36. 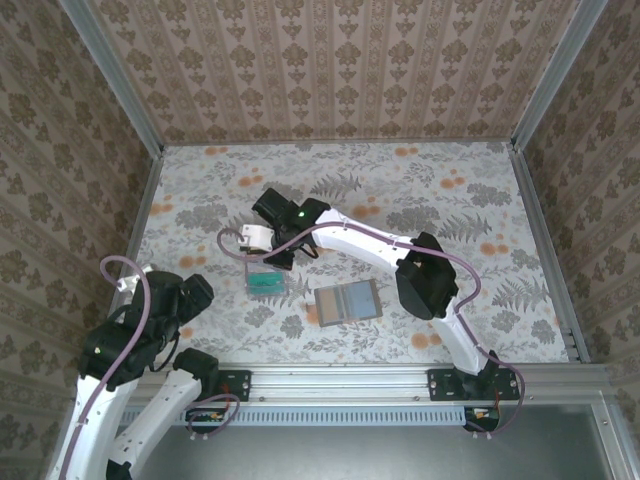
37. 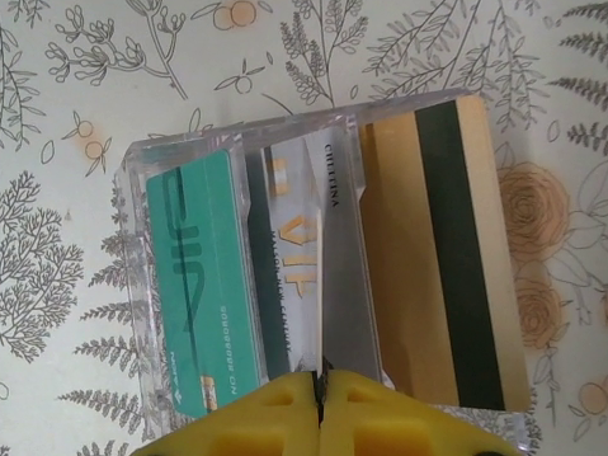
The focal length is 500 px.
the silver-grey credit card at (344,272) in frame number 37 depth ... 0.14 m.
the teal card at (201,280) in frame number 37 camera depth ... 0.16 m.
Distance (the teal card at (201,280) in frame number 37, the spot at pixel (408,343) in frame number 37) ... 0.07 m.
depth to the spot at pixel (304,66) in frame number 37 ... 0.20 m.
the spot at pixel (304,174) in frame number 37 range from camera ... 0.15 m.
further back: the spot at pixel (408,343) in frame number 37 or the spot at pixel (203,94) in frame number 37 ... The spot at pixel (203,94) in frame number 37.
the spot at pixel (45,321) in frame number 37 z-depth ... 0.19 m.
